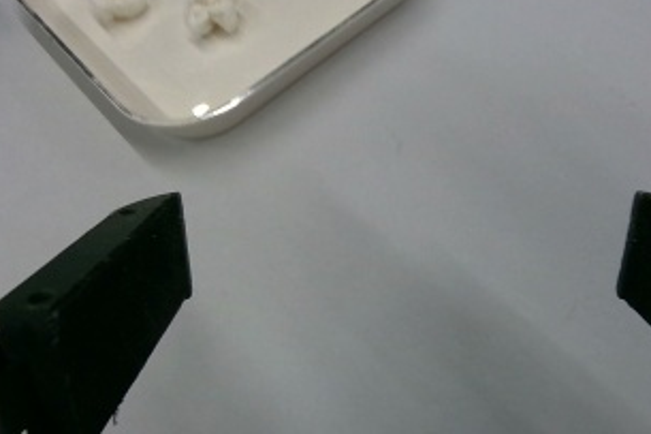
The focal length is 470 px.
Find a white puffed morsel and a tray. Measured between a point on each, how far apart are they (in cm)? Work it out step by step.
White puffed morsel: at (212, 11), depth ≈ 18.9 cm
Tray: at (186, 84), depth ≈ 18.6 cm
Gap across the image ≈ 3.2 cm
Depth gap = 18.9 - 18.6 = 0.3 cm
Distance = sqrt(gap across the image^2 + depth gap^2) = sqrt(3.2^2 + 0.3^2) = 3.2 cm
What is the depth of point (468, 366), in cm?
13.1
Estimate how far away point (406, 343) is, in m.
0.135
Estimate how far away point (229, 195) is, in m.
0.162
